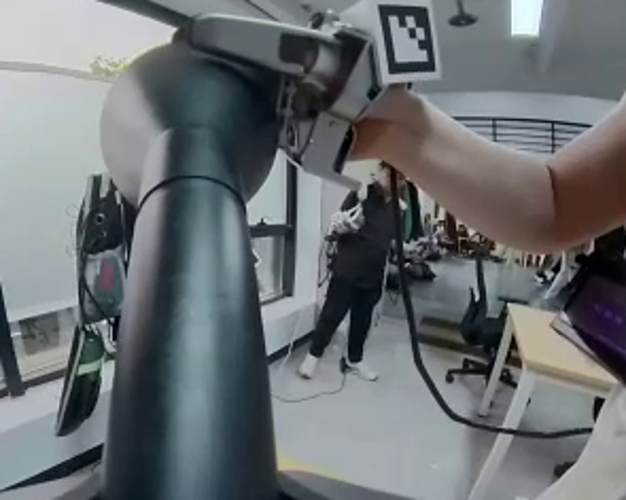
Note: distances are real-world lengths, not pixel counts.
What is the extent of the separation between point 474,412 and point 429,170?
2.664 meters

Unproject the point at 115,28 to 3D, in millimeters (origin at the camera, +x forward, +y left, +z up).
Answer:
(1507, 982, 1365)

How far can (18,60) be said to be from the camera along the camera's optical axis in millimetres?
1022

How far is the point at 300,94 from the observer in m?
0.273

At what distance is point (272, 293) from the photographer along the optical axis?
124.81 inches

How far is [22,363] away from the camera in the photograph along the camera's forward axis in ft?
3.445

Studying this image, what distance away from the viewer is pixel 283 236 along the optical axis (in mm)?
3230

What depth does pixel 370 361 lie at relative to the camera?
2936 mm

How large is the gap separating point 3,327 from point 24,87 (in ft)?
3.842

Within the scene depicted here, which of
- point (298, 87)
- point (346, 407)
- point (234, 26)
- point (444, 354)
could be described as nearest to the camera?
point (234, 26)

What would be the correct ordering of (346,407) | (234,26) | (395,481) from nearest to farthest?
1. (234,26)
2. (395,481)
3. (346,407)

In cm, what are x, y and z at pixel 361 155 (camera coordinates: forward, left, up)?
(30.9, -4.6, 8.5)

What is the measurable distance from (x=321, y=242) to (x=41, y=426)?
2.719m

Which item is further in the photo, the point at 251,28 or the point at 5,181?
the point at 5,181

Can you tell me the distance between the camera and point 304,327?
121.50 inches

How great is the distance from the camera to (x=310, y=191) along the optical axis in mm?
3199

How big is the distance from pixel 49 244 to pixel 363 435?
217.2 centimetres

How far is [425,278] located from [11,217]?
5343 mm

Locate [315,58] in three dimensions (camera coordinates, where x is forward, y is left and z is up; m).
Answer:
(0.249, -0.010, 0.148)

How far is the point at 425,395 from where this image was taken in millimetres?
2503

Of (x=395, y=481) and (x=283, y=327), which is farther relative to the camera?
(x=283, y=327)

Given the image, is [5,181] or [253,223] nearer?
[5,181]

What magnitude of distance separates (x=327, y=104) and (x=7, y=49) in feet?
5.695
